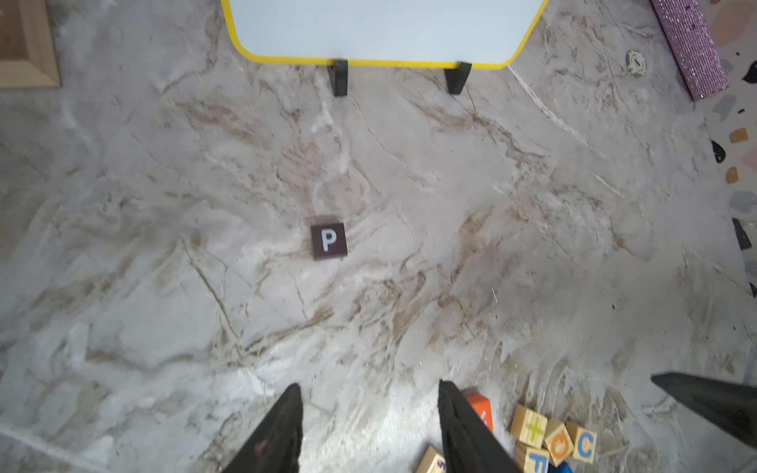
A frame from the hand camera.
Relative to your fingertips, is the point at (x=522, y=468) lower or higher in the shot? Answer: lower
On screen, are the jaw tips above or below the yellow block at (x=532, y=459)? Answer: above
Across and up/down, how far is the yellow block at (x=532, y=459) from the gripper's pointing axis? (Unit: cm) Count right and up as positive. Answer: [+16.1, -21.5]
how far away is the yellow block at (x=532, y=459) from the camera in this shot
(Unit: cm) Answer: 27.0
